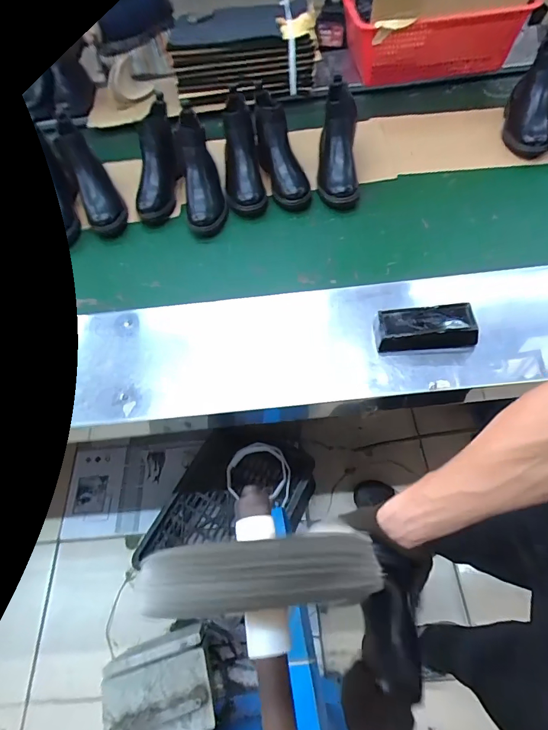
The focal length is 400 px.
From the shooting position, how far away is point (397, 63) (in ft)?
3.352

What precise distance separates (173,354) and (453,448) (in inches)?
35.80

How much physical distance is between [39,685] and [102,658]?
0.150 metres

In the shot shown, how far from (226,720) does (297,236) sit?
116.2 cm

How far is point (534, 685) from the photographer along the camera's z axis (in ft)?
1.294

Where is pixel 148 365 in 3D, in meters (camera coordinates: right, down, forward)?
(-0.214, 0.001, 0.673)

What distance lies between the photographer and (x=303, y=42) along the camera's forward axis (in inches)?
38.64

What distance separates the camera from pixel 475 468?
0.376 metres

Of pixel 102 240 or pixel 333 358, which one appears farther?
pixel 102 240

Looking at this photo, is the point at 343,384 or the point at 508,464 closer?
the point at 508,464

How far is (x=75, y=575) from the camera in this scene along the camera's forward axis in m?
1.173

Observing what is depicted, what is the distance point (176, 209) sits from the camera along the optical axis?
2.957ft

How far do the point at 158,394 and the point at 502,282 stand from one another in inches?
25.12

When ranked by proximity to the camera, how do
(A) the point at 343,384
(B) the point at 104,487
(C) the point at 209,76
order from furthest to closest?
1. (B) the point at 104,487
2. (C) the point at 209,76
3. (A) the point at 343,384

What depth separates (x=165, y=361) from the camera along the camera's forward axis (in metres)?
0.683

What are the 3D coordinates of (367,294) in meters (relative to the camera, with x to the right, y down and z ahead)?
(0.171, -0.130, 0.726)

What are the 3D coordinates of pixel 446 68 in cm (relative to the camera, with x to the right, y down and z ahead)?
(45.3, -77.8, 103.9)

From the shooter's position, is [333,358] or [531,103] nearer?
[333,358]

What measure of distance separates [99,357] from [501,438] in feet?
2.022

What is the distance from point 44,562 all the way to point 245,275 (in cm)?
105.7

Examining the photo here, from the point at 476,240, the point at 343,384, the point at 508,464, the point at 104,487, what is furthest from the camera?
the point at 104,487

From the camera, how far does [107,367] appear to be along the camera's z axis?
26.74 inches

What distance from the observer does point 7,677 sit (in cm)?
103.7
